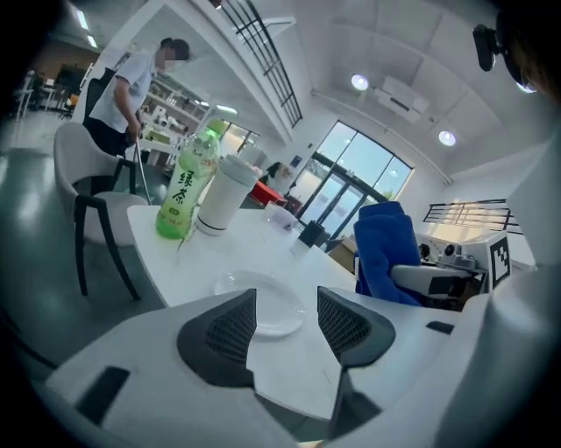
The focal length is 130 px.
**Question:** What's the distance from my viewpoint to the plate at (x=262, y=302)?
[a] 21 cm
[b] 11 cm
**Answer:** a

**Question:** Distance from camera: which is greater, the spot at (x=327, y=209) or the spot at (x=267, y=216)?
[a] the spot at (x=267, y=216)
[b] the spot at (x=327, y=209)
**Answer:** b

**Question:** closer one? the spot at (x=392, y=163) / the spot at (x=209, y=223)
[a] the spot at (x=392, y=163)
[b] the spot at (x=209, y=223)
**Answer:** b

**Question:** What's the distance to the spot at (x=371, y=165) from the camera position?
[a] 1344 cm
[b] 236 cm
[c] 421 cm
[d] 752 cm
**Answer:** c

**Question:** Find the distance between the spot at (x=376, y=187) and the camera.
[a] 666 cm
[b] 422 cm
**Answer:** b

**Question:** Report the depth value at the spot at (x=319, y=172).
[a] 476 cm
[b] 2634 cm
[c] 842 cm
[d] 1489 cm
**Answer:** a

**Question:** Roughly how far is the spot at (x=392, y=163) from the plate at (x=262, y=302) in the actual scene?
[a] 600 cm
[b] 1300 cm
**Answer:** a

